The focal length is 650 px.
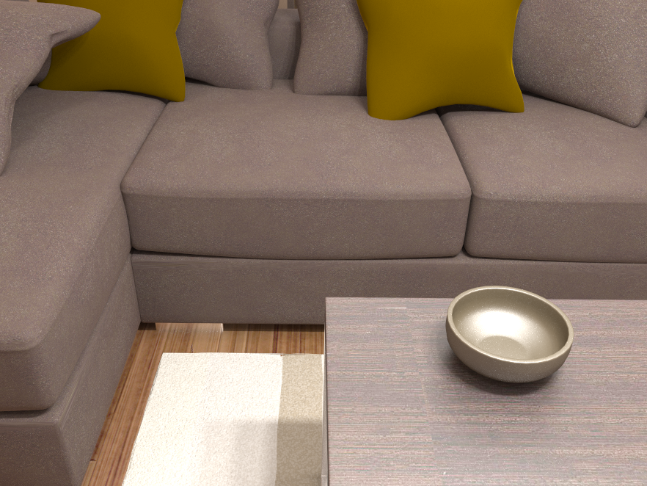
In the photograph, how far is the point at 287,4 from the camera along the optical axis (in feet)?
9.78

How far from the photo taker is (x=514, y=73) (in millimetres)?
2387

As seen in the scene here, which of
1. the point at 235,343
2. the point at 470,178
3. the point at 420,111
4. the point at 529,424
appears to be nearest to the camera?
the point at 529,424

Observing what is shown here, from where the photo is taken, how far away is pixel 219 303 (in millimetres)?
2021

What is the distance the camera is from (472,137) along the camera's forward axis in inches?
82.7

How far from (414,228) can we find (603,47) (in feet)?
3.01

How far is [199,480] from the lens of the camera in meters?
1.61

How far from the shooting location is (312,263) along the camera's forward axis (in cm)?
195

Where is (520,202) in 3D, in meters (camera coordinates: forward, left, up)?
(1.84, -0.55, 0.11)

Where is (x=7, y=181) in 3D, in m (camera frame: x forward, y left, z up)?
(1.73, 0.84, 0.16)

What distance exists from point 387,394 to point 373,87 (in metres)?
1.34

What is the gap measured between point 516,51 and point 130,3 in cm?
137

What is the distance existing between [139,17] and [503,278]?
5.00ft

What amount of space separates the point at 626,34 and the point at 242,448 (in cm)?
174

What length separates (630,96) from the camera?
212cm

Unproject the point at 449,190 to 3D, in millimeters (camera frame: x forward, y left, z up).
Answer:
(1830, -352, 147)

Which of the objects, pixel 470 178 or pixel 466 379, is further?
pixel 470 178

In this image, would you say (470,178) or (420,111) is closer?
(470,178)

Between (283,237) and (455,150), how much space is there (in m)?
0.64

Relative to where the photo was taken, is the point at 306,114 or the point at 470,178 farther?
the point at 306,114

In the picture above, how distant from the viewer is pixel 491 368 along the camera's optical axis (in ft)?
3.57

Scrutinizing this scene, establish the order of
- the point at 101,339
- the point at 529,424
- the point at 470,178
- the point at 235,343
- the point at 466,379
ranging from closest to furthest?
1. the point at 529,424
2. the point at 466,379
3. the point at 101,339
4. the point at 470,178
5. the point at 235,343

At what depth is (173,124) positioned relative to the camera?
7.06 feet
